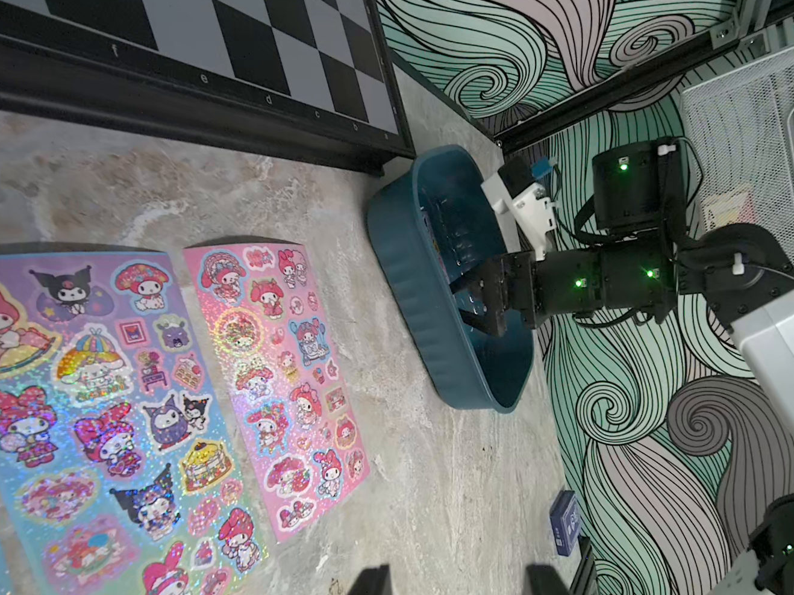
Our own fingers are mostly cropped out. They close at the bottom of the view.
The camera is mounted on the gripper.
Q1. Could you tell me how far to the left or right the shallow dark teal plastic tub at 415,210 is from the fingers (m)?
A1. Estimate: 0.035 metres left.

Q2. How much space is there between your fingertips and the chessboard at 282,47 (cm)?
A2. My estimate: 31.0 centimetres.

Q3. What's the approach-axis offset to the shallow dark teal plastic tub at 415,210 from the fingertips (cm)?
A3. It's 28.4 centimetres.

